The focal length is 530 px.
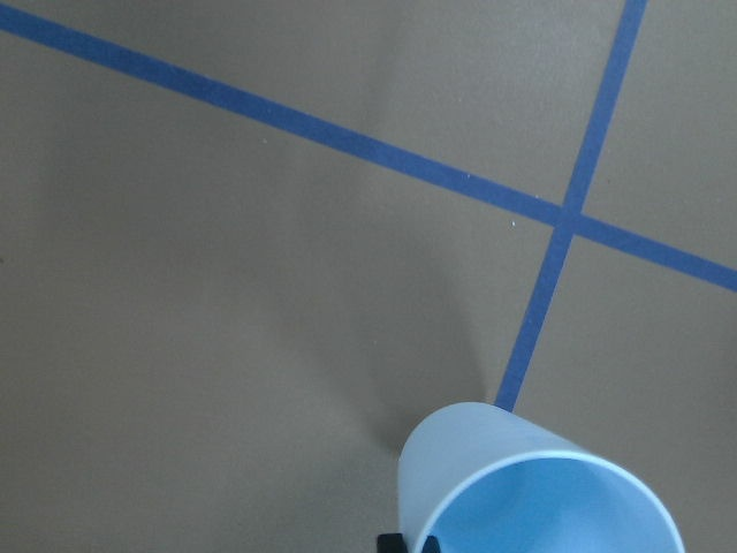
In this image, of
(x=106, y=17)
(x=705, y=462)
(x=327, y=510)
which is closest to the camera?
(x=106, y=17)

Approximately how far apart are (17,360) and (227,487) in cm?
10.3

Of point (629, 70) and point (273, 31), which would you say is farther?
point (629, 70)

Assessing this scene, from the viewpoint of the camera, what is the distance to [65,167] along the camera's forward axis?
0.22 meters

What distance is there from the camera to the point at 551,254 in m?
0.25

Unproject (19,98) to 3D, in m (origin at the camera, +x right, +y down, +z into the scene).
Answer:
(-0.140, -0.072, 0.213)

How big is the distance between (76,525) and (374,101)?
224 millimetres

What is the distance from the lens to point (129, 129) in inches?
8.63

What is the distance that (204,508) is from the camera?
236mm

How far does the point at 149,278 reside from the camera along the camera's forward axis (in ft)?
0.74

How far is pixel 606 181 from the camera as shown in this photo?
9.73 inches

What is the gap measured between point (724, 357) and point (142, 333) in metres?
0.27

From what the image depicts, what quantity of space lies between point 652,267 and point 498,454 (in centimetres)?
15.5

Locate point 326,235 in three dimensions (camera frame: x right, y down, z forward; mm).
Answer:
(-18, -19, 233)

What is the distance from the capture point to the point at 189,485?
23.5 cm

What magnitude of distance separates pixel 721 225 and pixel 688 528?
152 mm

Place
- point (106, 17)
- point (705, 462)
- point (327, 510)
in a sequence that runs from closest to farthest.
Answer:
point (106, 17)
point (327, 510)
point (705, 462)

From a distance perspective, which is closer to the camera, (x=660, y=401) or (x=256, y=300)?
(x=256, y=300)

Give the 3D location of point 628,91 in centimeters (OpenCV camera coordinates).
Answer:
(11.9, -8.6, 24.5)

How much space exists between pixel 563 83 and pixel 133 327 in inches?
8.55

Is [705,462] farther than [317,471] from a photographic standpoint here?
Yes

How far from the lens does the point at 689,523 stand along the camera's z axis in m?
0.27

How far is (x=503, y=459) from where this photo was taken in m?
0.14
